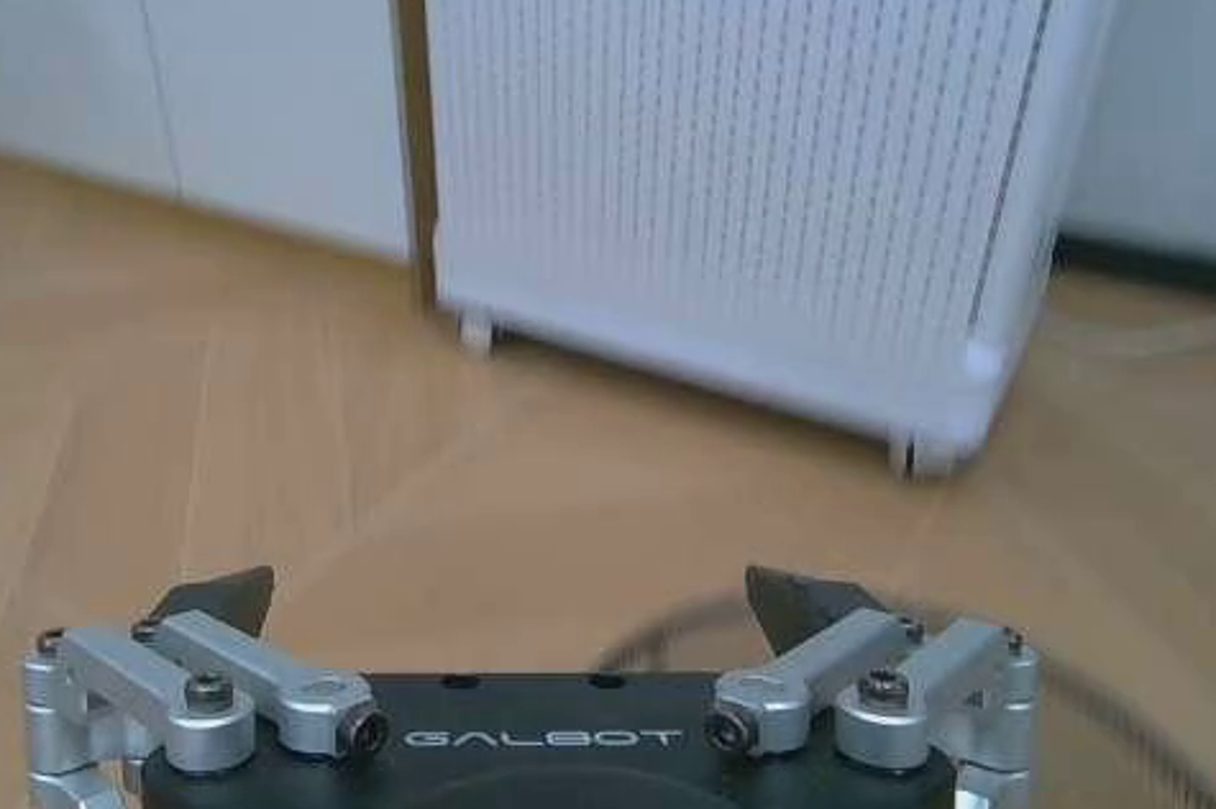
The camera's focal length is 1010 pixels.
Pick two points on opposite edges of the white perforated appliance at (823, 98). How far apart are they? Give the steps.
Physical size ≈ 54.9 cm
Edges: (433, 98), (1086, 98)
Size in pixels = 1086 − 433 = 653 px
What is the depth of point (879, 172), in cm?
76.5
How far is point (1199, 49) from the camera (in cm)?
104.1
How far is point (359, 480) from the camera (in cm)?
93.2
